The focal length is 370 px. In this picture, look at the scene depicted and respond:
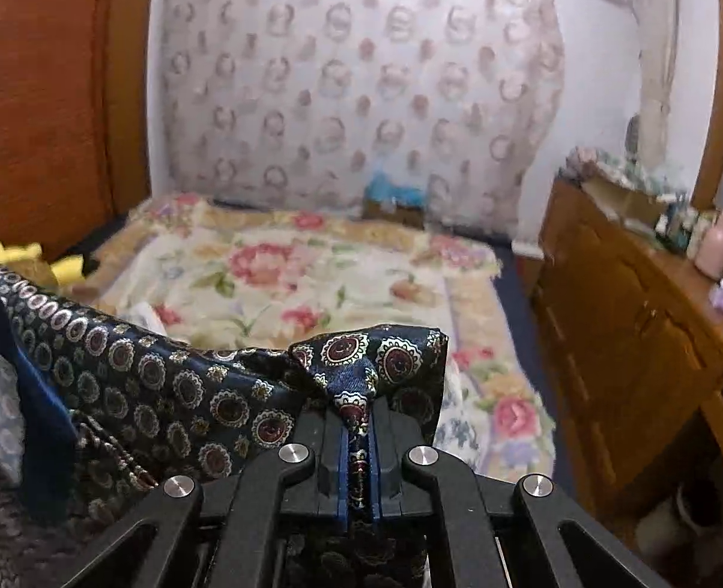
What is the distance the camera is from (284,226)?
134.2cm

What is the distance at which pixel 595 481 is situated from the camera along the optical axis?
102.4 cm

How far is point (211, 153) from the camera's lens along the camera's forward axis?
6.488 feet

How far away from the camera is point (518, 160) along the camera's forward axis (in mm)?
1774

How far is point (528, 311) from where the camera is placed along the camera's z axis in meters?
1.085

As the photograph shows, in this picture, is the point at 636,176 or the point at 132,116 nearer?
the point at 636,176

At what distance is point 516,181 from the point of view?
1.834m

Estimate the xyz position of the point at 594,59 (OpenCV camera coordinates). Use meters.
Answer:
(1.273, -1.257, 1.405)

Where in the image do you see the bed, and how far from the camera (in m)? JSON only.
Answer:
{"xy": [303, 277], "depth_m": 1.083}

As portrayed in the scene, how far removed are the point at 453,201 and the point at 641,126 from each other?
3.743ft

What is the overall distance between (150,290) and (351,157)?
1.359 meters

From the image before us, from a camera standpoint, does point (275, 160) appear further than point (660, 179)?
Yes

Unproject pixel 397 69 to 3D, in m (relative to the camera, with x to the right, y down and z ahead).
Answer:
(0.193, -1.151, 1.652)

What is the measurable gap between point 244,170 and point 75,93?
1.213m

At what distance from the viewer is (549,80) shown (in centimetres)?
152.0

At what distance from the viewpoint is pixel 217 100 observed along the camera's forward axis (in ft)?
5.914

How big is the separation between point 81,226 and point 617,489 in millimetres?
2099

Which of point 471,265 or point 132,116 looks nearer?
point 471,265
